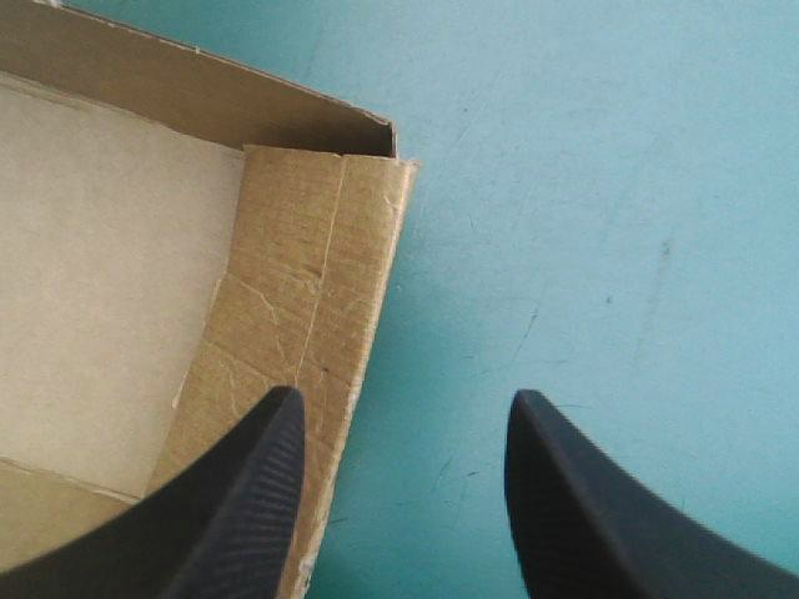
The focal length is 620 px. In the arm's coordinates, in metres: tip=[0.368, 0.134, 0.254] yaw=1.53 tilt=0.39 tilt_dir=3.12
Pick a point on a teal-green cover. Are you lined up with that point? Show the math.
Teal-green cover: pixel (599, 187)
Where the gripper would land: (401, 347)
Error right in the picture ≈ 0.095 m
Error up in the picture ≈ 0.080 m
Picture right, in the arm's axes = (cos(yaw), sin(yaw)) = (cos(1.53), sin(1.53)) = (0.041, 0.999)
Picture up, in the arm's axes = (-sin(yaw), cos(yaw)) = (-0.999, 0.041)
Move = error right · picture right + error up · picture up = 0.095 · (0.041, 0.999) + 0.080 · (-0.999, 0.041) = (-0.076, 0.098) m
Target = tip + move = (0.368, 0.134) + (-0.076, 0.098) = (0.292, 0.232) m
Length of the move = √((-0.076)² + 0.098²) = 0.124 m
Lined up (within 0.02 m)? 0.124 ≥ 0.02, so no
